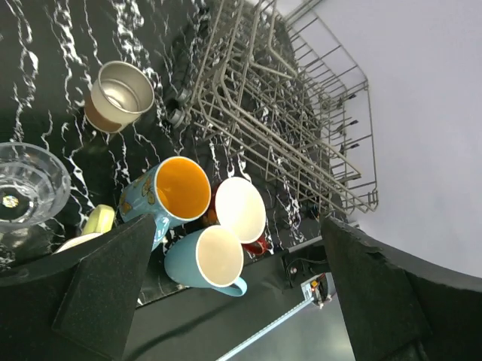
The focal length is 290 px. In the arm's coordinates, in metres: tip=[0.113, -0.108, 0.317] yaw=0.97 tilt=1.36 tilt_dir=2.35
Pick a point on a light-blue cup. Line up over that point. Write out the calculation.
Light-blue cup: at (206, 259)
Going straight down, the gripper lands at: (69, 273)
Gap right in the image ≈ 0.162 m
Gap up in the image ≈ 0.030 m
Image right, in the arm's axes = (cos(yaw), sin(yaw)) = (cos(0.97), sin(0.97)) = (0.565, 0.825)
Image up, in the arm's axes = (-sin(yaw), cos(yaw)) = (-0.825, 0.565)
Move = gap right · image right + gap up · image up = 0.162 · (0.565, 0.825) + 0.030 · (-0.825, 0.565) = (0.067, 0.151) m
Goal = tip + move = (0.113, -0.108) + (0.067, 0.151) = (0.180, 0.043) m
Length of the move = √(0.067² + 0.151²) = 0.165 m
Already lined up (within 0.02 m)? 0.165 ≥ 0.02, so no
